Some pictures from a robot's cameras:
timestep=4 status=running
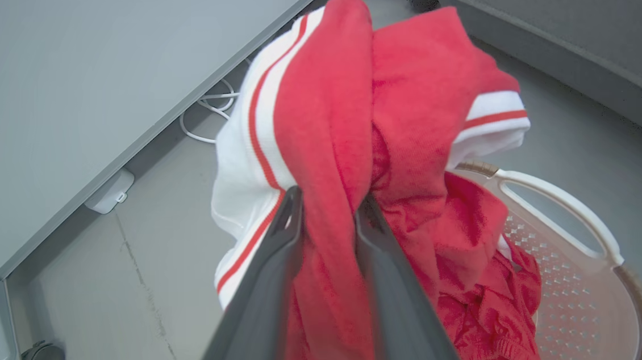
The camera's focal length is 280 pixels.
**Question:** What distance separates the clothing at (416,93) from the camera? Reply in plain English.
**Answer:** Approximately 83 millimetres.

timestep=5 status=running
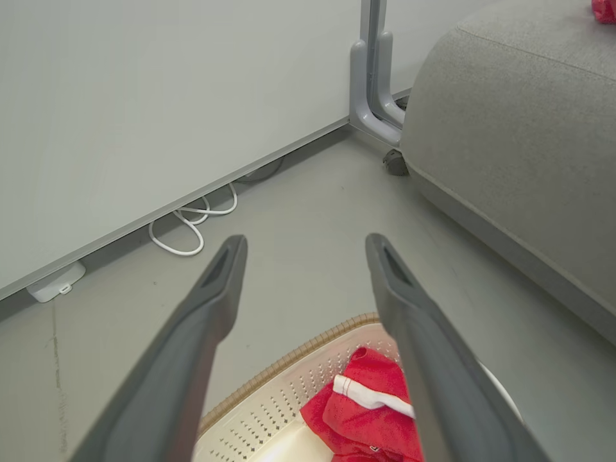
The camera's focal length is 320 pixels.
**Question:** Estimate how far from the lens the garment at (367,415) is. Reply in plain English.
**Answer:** It's 340 millimetres away.

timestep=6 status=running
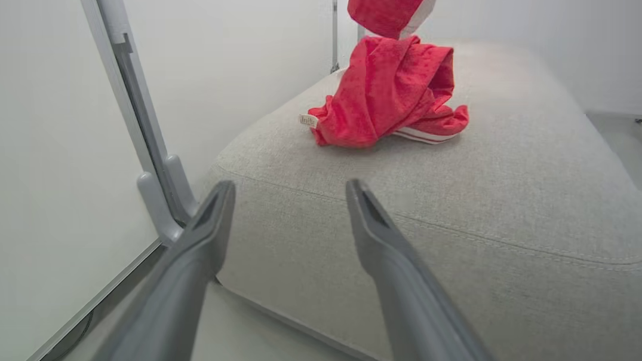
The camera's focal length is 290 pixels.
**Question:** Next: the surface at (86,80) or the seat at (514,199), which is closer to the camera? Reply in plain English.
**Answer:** Should be the seat at (514,199).

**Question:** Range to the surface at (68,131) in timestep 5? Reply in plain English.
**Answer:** Roughly 443 millimetres from the viewpoint.

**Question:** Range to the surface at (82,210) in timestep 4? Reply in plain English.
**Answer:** It's 587 millimetres away.

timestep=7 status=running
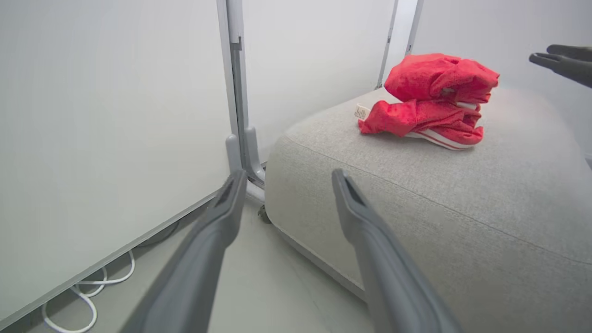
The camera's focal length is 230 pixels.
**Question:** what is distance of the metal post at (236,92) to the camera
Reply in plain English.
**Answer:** Looks like 663 millimetres.

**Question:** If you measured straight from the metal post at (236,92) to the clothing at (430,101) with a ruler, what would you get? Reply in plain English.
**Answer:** Somewhere around 508 millimetres.

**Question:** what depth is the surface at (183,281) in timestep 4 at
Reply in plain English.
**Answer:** It's about 467 millimetres away.

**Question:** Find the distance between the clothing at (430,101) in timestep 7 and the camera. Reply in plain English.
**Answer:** 357 millimetres or so.

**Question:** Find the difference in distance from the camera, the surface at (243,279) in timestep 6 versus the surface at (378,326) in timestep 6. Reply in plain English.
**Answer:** Close to 92 millimetres.

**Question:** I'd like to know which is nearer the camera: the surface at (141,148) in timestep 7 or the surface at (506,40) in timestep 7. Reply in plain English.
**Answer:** Closer: the surface at (141,148) in timestep 7

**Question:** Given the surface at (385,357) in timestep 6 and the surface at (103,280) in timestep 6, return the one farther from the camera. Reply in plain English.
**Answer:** The surface at (103,280) in timestep 6, I'd say.

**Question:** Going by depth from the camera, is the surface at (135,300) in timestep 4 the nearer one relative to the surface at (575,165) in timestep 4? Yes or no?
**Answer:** no

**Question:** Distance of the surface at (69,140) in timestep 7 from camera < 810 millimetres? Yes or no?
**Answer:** yes

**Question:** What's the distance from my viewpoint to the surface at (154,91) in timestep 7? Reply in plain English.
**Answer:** The surface at (154,91) in timestep 7 sits about 477 millimetres away.

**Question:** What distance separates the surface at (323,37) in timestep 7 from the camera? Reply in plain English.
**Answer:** 872 millimetres.

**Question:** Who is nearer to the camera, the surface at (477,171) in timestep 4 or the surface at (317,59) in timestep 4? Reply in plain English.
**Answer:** The surface at (317,59) in timestep 4 is closest.

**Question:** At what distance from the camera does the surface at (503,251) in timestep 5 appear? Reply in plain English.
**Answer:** Estimated at 481 millimetres.

